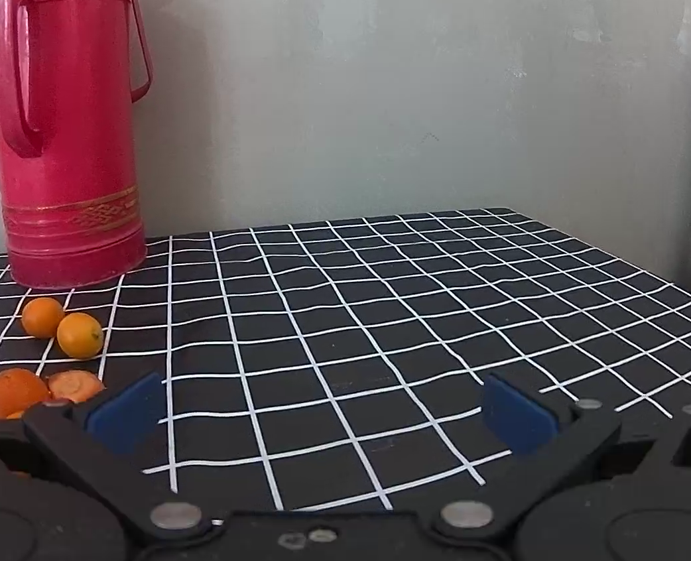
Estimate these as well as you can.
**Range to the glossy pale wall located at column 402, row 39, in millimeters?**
565mm

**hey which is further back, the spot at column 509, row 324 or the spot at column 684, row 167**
the spot at column 684, row 167

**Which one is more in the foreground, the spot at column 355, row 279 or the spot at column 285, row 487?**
the spot at column 285, row 487

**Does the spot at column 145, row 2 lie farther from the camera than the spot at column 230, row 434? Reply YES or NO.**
YES

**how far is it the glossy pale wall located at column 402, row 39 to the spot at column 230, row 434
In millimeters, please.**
517mm

